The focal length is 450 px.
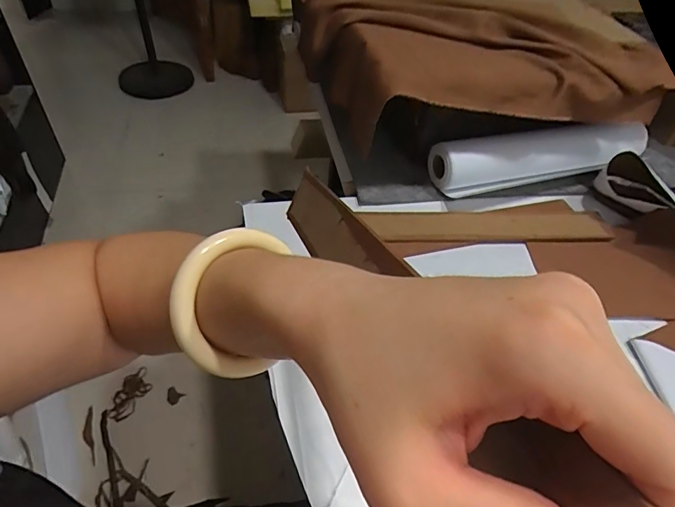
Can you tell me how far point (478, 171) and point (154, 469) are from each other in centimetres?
101.3

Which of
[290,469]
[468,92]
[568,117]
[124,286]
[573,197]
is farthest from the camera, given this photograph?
[290,469]

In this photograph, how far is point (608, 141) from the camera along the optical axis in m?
0.707

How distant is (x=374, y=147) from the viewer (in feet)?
1.865

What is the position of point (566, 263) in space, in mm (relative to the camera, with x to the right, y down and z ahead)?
(315, 14, 623)

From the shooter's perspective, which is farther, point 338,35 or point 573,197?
point 573,197

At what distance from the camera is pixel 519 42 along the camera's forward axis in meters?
0.593

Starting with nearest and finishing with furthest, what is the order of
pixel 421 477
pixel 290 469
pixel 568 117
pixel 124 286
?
pixel 421 477
pixel 124 286
pixel 568 117
pixel 290 469

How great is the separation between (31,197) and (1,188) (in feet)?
0.241

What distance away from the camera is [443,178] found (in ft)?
2.121

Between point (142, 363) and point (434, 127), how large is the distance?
3.172ft

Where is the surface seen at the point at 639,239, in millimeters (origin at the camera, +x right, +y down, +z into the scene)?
(417, -19, 627)

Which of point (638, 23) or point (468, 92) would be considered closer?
point (468, 92)

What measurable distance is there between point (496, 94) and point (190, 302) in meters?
0.471

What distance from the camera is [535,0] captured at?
752 mm

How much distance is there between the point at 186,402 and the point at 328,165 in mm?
732

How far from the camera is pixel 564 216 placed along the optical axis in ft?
2.202

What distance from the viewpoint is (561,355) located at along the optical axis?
108 millimetres

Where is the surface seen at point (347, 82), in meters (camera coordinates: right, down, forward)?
(0.013, -0.226, 0.602)

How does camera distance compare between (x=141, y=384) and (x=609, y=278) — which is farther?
(x=141, y=384)

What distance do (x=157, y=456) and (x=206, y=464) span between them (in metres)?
0.121

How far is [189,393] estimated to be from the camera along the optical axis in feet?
3.867

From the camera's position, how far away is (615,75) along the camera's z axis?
1.956ft
